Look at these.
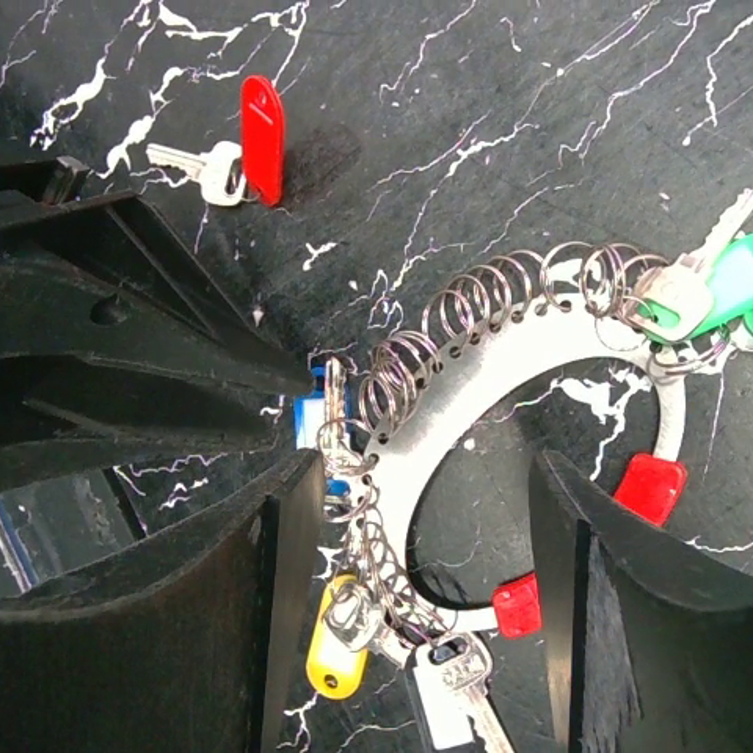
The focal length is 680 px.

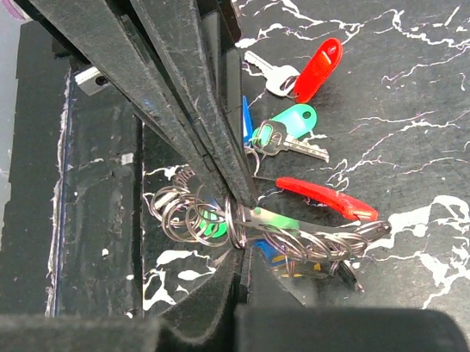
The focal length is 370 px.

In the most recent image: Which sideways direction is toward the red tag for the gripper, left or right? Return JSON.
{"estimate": "right"}
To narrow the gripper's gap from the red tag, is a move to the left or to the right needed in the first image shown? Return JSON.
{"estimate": "left"}
